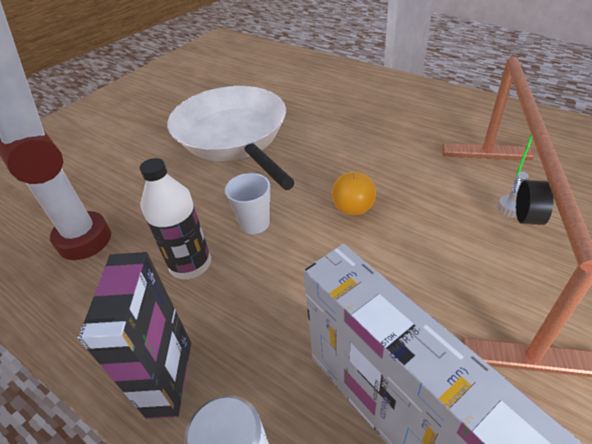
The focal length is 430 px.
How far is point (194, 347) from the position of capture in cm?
56.6

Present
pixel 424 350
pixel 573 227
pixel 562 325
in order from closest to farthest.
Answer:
pixel 424 350 → pixel 573 227 → pixel 562 325

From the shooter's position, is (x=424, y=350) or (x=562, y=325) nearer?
(x=424, y=350)

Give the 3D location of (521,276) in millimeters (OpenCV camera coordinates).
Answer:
(320, 77, 603)

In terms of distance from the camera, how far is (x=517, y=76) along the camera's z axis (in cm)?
62.9

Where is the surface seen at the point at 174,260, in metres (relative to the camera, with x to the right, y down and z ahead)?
(-0.171, 0.054, 0.617)

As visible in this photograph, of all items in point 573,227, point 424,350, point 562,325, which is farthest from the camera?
point 562,325

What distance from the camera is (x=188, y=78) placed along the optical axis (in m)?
1.108

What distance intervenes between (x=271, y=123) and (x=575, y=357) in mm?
681

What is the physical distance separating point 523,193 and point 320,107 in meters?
0.538

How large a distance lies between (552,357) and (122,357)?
0.477m

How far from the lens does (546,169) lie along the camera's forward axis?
485 millimetres

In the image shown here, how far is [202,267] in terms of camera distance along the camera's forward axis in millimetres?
646

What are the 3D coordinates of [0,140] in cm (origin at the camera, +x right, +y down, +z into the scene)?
(-38.1, -10.5, 57.3)

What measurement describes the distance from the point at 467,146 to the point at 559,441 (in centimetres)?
61.0

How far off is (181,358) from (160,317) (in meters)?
0.084

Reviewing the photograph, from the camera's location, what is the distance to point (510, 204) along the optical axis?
64.4 cm

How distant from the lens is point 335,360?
1.539ft

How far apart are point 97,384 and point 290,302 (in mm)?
260

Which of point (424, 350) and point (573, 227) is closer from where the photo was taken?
point (424, 350)

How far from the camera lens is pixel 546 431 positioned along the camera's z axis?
0.967 feet

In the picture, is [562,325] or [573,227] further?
[562,325]

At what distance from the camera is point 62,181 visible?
624 millimetres
